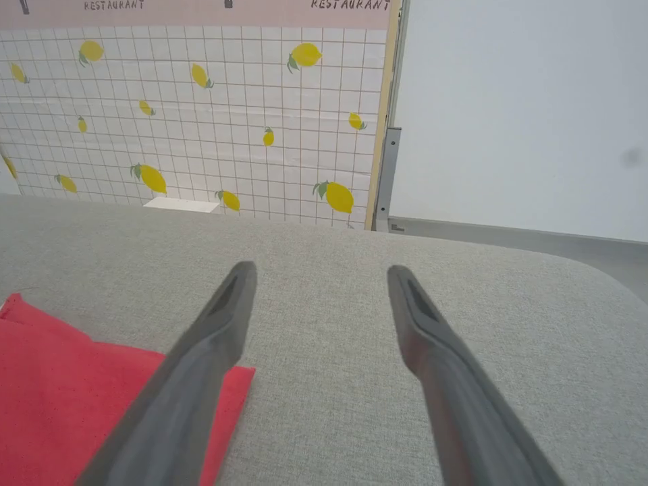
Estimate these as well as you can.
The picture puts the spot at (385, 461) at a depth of 0.199 m.
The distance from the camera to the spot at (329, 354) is 0.263 m.
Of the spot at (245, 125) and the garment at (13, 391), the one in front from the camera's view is the garment at (13, 391).
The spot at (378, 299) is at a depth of 0.325 m.
